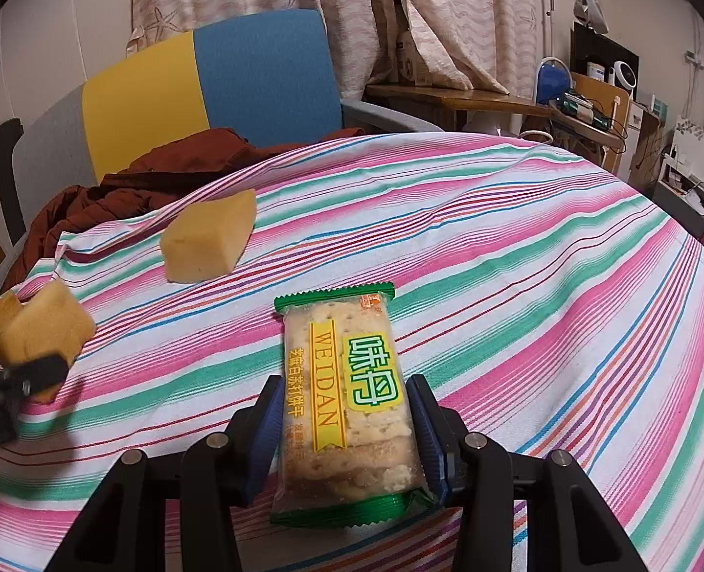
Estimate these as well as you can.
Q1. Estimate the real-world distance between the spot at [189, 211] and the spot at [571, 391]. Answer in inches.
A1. 10.2 inches.

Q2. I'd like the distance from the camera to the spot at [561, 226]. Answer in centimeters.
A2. 20.5 centimeters.

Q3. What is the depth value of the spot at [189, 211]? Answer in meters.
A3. 0.196 meters.

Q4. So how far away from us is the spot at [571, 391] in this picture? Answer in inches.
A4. 4.0 inches.

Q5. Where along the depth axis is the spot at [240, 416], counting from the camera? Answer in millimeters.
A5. 84 millimeters.

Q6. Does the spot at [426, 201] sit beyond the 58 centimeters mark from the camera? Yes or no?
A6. No.

